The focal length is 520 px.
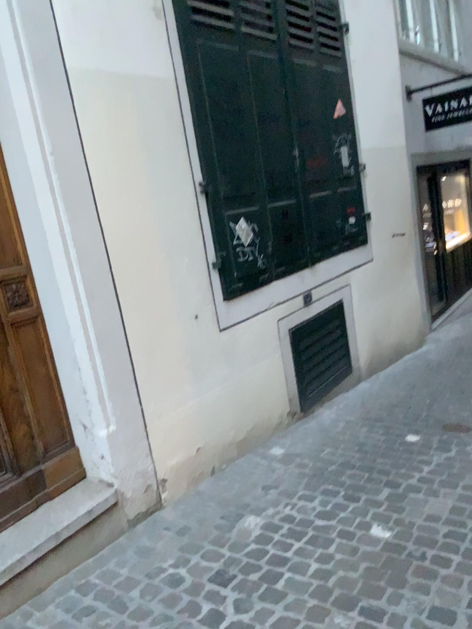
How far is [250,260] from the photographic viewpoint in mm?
3299

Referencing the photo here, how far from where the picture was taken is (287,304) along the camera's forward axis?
3.64 metres

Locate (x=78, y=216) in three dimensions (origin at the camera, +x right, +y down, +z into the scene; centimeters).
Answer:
(-69, -40, 229)

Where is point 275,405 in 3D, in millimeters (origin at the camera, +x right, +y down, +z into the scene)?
(274, 663, 3520)

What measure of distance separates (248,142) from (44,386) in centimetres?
192

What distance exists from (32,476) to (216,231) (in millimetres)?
1608

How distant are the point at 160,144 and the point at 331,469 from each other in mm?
2001

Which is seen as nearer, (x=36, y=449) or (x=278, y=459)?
(x=36, y=449)

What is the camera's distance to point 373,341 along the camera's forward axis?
4809 millimetres

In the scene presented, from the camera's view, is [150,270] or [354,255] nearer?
[150,270]

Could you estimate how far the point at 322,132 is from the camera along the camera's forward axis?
4086 millimetres

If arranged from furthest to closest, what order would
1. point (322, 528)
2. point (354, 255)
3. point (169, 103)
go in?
point (354, 255)
point (169, 103)
point (322, 528)

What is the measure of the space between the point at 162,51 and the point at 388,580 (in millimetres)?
2658

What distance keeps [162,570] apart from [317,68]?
12.0 feet

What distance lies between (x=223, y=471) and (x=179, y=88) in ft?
7.08

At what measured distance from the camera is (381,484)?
2.72m

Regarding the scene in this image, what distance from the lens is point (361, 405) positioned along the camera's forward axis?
13.0 feet

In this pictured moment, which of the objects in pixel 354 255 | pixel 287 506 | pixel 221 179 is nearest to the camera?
pixel 287 506

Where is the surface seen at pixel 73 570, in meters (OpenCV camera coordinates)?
(-0.68, 1.10, 2.18)

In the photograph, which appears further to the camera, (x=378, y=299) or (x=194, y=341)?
(x=378, y=299)

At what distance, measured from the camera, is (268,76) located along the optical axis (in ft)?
11.4

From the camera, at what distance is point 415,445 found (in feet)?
10.4

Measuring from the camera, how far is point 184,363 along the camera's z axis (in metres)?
2.80
